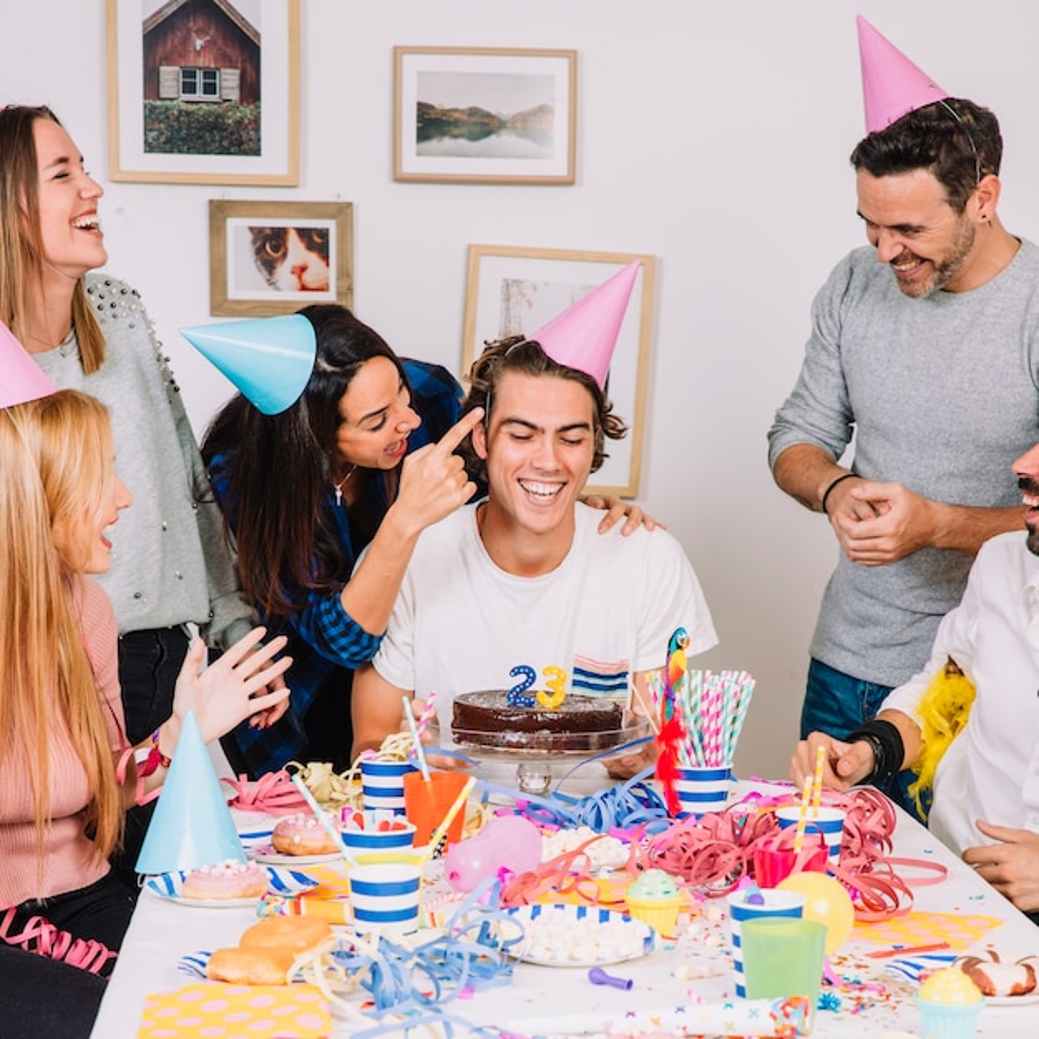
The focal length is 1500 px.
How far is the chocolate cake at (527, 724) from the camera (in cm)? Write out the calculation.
Endpoints: (452, 717), (623, 727)
Real size ≈ 22.2 cm
Apparent size = √((623 - 452)² + (727 - 717)²) = 171 px
Depth = focal length × real size / apparent size = 1500 × 22.2 / 171 = 194.7 cm
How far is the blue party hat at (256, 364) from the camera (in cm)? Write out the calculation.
Endpoints: (181, 335), (316, 335)
Real size ≈ 21.7 cm
Apparent size = 316 - 181 = 135 px
Depth = focal length × real size / apparent size = 1500 × 21.7 / 135 = 241.1 cm
